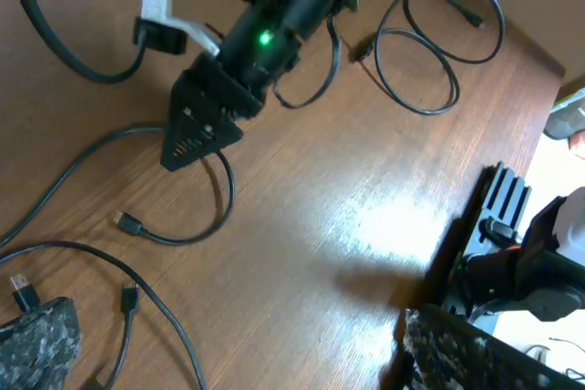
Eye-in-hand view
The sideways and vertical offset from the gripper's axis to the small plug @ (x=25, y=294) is 19.1cm left and 13.1cm down.
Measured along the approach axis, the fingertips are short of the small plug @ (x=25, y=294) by 15.5cm.
